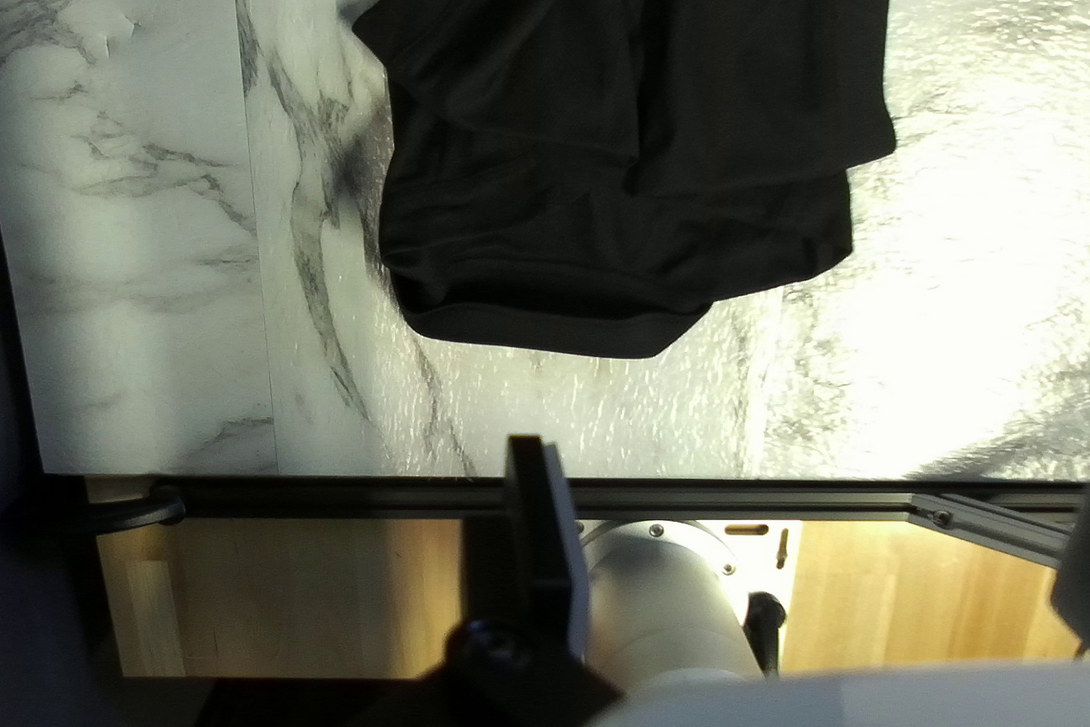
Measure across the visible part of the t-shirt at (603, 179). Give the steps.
Physical size ≈ 24.8 cm
Edge pixels: (386, 179), (845, 179)
Apparent size = 845 - 386 = 459 px
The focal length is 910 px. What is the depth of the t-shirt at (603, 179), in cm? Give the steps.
Depth = focal length · physical size / apparent size = 910 · 24.8 / 459 = 49.2 cm
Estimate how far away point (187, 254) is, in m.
0.547
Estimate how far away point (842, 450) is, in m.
0.568
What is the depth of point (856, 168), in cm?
50.3
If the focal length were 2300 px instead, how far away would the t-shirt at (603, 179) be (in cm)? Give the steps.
Depth = focal length · physical size / apparent size = 2300 · 24.8 / 459 = 124.3 cm
